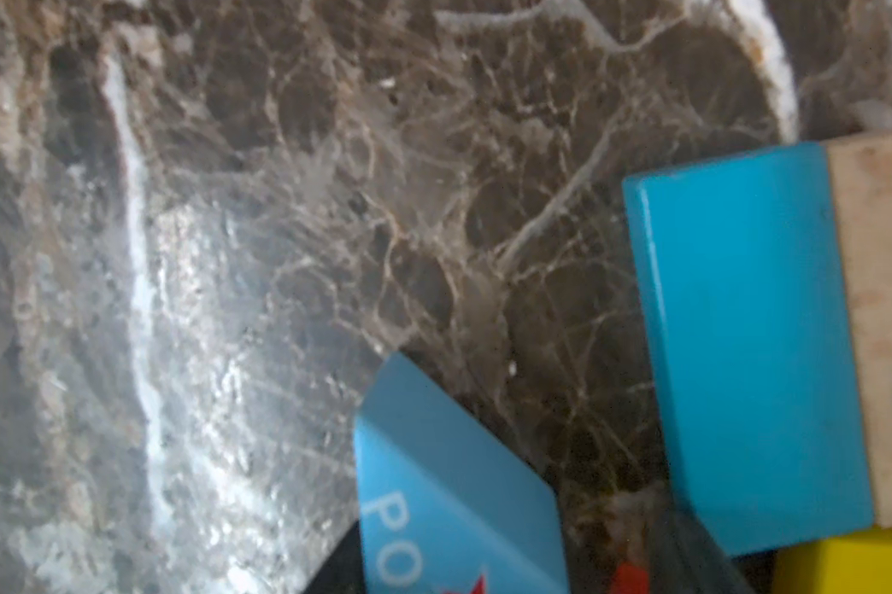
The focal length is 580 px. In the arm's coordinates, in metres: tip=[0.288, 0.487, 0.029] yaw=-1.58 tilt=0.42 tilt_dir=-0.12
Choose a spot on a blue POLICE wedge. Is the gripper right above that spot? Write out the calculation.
Blue POLICE wedge: at (451, 497)
Going straight down, the gripper lands at: (526, 544)
Offset right in the picture ≈ -0.011 m
Offset up in the picture ≈ 0.016 m
Picture right, in the arm's axes = (cos(yaw), sin(yaw)) = (cos(-1.58), sin(-1.58)) = (-0.009, -1.000)
Picture up, in the arm's axes = (-sin(yaw), cos(yaw)) = (1.000, -0.009)
Move = offset right × picture right + offset up × picture up = -0.011 × (-0.009, -1.000) + 0.016 × (1.000, -0.009) = (0.016, 0.011) m
Goal = tip + move = (0.288, 0.487) + (0.016, 0.011) = (0.304, 0.498) m
Distance to move = √(0.016² + 0.011²) = 0.019 m
Lined up (within 0.02 m)? 0.019 < 0.02, so yes
